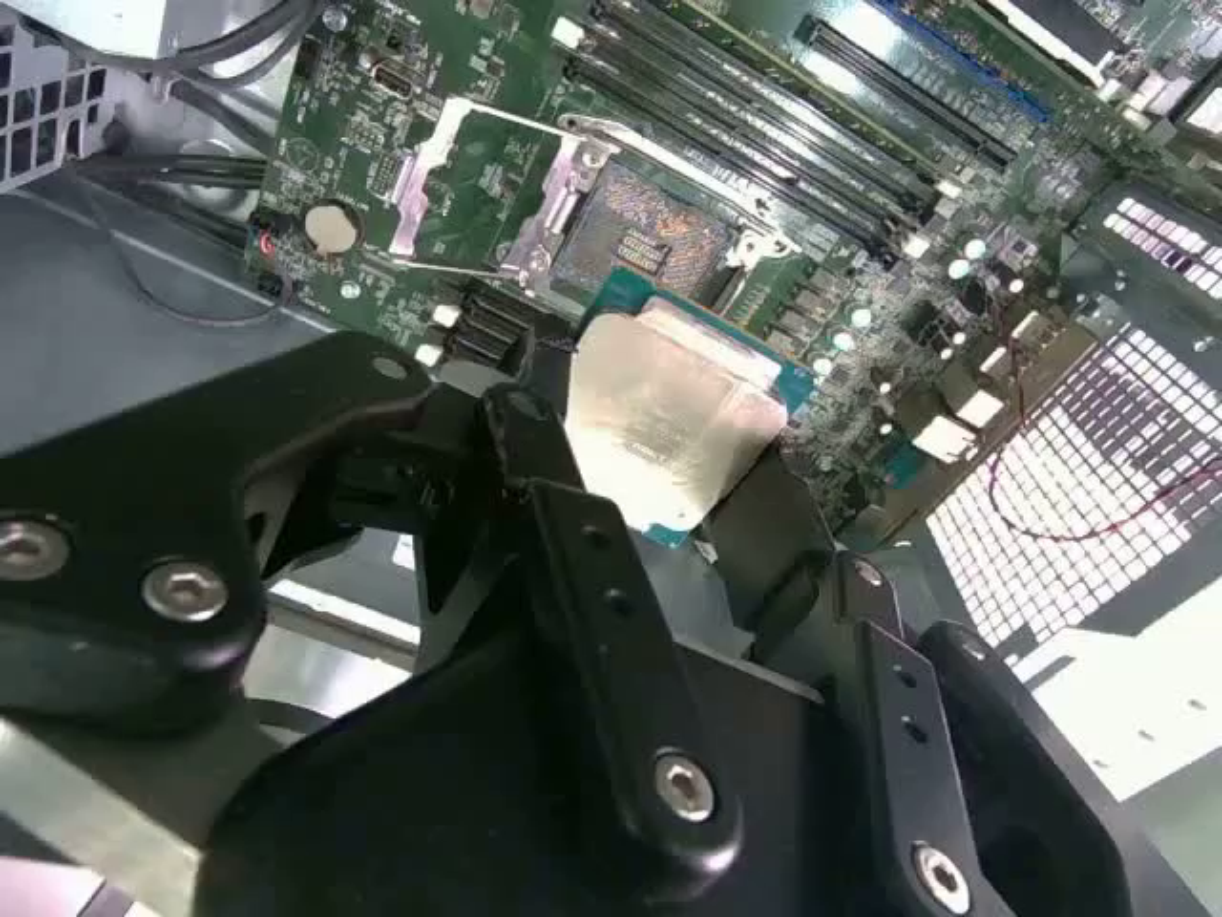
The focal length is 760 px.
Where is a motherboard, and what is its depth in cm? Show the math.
Pixel: (863, 180)
Edges: (249, 263), (1060, 263)
Size in pixels = 1060 − 249 = 811 px
True size ≈ 33.2 cm
Distance = focal length × true size ÷ size in pixels = 760 × 33.2 ÷ 811 = 31.1 cm
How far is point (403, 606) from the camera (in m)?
0.228
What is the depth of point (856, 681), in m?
0.090
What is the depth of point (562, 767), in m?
0.066
